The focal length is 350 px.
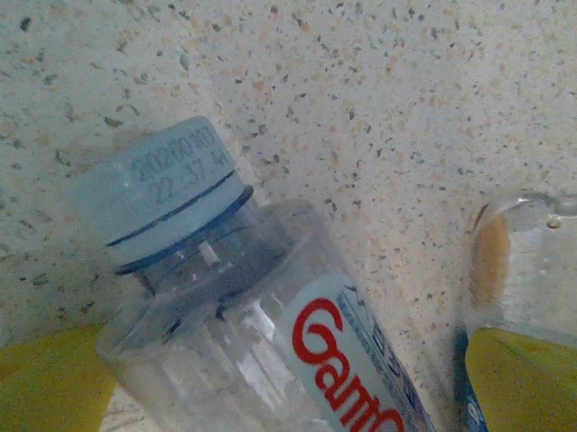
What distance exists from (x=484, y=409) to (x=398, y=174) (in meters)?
0.08

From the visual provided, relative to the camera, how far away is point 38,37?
0.278 feet

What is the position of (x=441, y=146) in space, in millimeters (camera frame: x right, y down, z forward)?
(59, -27, 135)

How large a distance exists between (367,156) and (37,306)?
0.11 m

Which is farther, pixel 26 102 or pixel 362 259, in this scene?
pixel 362 259

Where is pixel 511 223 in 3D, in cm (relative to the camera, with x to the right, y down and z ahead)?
(9.9, 0.4, 15.5)

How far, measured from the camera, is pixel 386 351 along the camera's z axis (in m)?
0.07

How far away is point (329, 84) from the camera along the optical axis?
0.376 feet

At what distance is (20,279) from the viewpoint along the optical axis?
8.9 cm

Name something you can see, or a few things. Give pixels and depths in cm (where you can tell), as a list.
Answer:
- pale blue cap (158, 193): 6.3 cm
- clear bottle (252, 342)

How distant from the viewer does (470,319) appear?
0.501 feet

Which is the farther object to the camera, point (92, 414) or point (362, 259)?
point (362, 259)

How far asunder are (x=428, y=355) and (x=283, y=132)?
11.0 cm

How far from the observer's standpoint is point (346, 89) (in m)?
0.12

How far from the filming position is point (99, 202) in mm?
63

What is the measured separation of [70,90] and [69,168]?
0.02 metres

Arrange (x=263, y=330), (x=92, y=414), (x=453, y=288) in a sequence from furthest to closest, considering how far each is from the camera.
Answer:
(x=453, y=288) → (x=92, y=414) → (x=263, y=330)

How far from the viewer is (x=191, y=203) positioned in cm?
6.6
